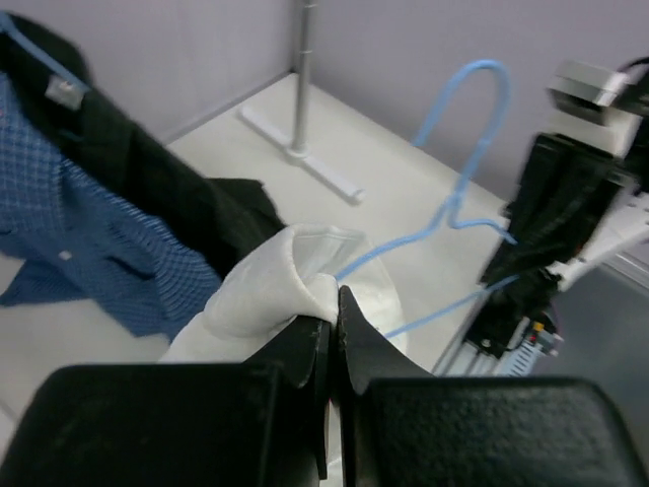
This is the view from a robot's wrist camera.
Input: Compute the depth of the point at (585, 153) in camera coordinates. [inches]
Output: Roughly 11.4 in from the viewpoint.
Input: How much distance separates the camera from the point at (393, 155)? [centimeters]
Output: The depth is 92.5 cm.
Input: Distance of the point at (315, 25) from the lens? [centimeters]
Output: That's 97.6 cm.
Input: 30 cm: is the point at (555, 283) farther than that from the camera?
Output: Yes.
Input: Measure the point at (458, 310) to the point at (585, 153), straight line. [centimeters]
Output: ~46.8 cm
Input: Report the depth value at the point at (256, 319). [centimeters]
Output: It's roughly 12.6 cm from the lens.
